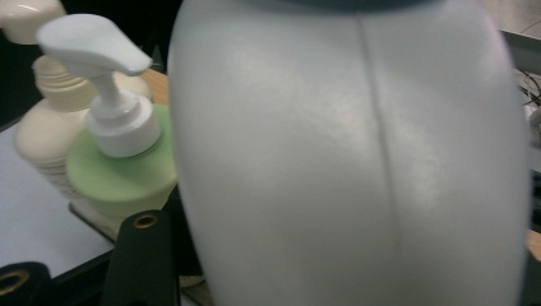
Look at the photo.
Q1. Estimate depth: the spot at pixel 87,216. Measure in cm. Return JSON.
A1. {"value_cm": 24.6}

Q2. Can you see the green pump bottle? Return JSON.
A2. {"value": true}

